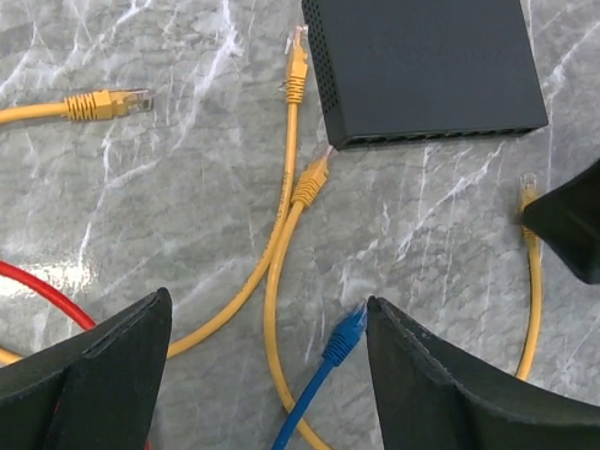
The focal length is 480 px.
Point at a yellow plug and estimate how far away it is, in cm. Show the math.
Position in the image: (101, 104)
Endpoints: (65, 104), (151, 104)
Span in pixels = 151 - 65 = 86 px
Actual span ≈ 4.3 cm
Depth = focal length * actual span / span in pixels = 480 * 4.3 / 86 = 24.0 cm
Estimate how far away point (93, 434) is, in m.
0.09
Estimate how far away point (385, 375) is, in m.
0.12
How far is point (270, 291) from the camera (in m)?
0.26
